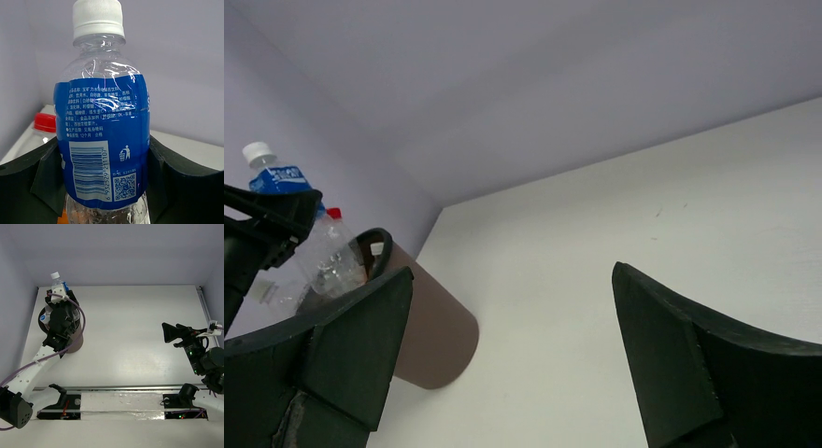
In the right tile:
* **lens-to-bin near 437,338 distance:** 585 mm.
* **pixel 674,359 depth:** 89 mm.
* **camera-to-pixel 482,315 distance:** 697 mm.
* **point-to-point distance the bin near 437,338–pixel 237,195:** 334 mm.
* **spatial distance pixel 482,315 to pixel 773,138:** 587 mm.
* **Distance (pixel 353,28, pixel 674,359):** 884 mm.
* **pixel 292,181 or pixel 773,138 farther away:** Pixel 773,138.
